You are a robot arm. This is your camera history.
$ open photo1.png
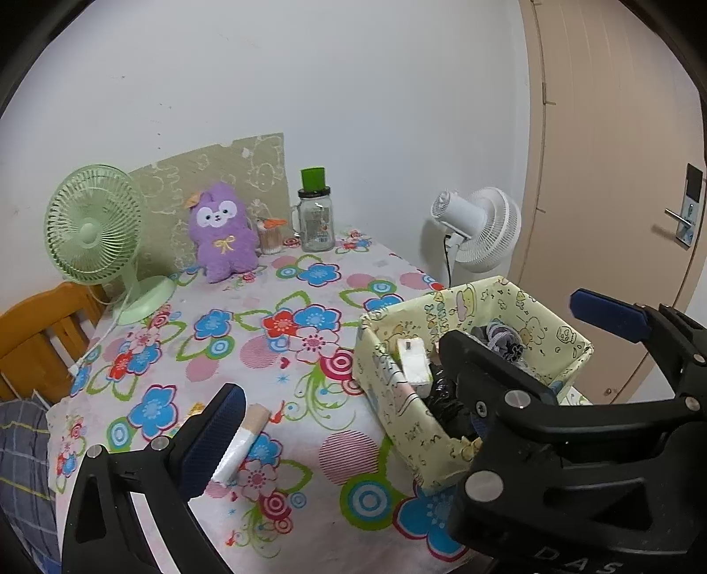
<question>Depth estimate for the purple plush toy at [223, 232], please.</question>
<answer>The depth is 0.497 m.</answer>
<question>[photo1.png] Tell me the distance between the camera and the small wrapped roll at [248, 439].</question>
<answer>0.229 m.</answer>
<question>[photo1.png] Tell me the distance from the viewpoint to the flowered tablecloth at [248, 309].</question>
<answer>It's roughly 0.432 m from the lens.</answer>
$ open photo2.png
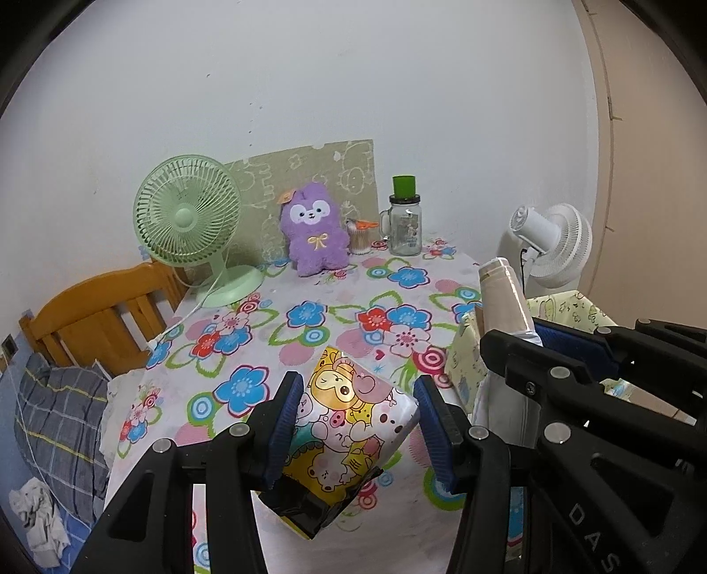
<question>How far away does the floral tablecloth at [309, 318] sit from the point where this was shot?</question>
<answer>Roughly 0.462 m from the viewpoint.</answer>
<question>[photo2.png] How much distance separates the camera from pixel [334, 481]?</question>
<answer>Its depth is about 0.087 m.</answer>
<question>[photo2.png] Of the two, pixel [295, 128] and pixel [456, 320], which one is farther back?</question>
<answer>I'd go with pixel [295, 128].</answer>
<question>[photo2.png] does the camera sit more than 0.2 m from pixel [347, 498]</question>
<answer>Nope</answer>
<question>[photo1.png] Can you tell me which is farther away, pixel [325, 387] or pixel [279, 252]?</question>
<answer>Pixel [279, 252] sits farther back.</answer>
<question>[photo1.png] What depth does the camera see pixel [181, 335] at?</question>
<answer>It's about 0.382 m away.</answer>
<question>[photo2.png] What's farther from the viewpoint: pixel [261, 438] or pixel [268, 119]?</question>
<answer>Looks like pixel [268, 119].</answer>
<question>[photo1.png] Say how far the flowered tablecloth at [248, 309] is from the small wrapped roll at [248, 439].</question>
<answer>0.251 m</answer>
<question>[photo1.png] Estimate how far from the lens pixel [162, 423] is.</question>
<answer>Looks like 0.248 m.</answer>
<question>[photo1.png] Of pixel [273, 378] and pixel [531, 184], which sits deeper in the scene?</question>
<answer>Looks like pixel [531, 184].</answer>
